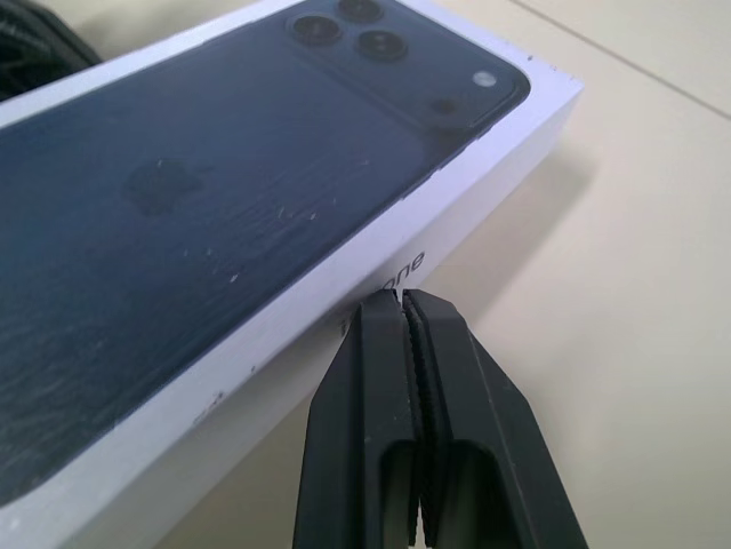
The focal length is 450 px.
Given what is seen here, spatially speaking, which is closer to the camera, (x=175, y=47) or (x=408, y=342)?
(x=408, y=342)

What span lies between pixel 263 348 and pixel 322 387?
0.044 feet

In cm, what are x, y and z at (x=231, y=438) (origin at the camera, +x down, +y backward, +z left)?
(3.1, -8.6, 2.5)

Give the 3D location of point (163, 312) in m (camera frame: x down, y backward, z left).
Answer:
(0.007, -0.078, 0.034)

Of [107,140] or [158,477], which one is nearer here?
[158,477]

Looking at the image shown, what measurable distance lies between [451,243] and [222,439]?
0.235 ft

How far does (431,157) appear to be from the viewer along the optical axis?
102 mm

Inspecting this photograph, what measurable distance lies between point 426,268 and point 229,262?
53 mm

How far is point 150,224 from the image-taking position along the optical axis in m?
0.087

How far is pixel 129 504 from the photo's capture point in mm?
69

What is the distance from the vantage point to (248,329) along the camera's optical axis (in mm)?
77

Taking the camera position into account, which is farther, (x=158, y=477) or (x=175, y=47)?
(x=175, y=47)

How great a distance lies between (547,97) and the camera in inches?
4.61

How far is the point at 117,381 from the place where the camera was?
0.071 metres

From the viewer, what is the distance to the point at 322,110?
109mm

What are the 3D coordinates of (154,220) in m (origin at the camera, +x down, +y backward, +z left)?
(-0.011, -0.088, 0.040)

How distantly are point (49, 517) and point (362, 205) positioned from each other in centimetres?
7.2

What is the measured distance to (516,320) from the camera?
0.125 metres

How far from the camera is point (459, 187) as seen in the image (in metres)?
0.097

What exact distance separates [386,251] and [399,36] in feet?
0.245

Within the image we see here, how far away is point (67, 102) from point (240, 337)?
0.075 metres
